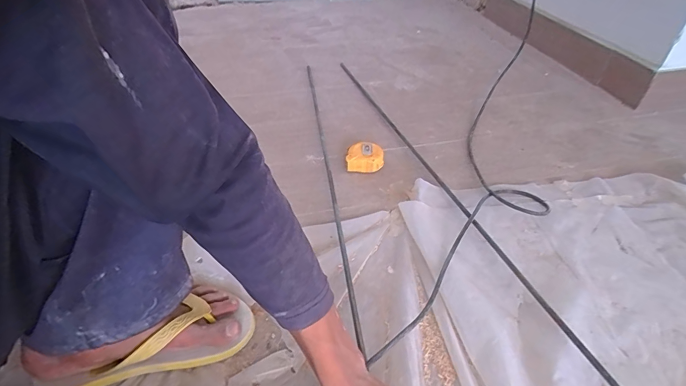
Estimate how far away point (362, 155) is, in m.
0.700
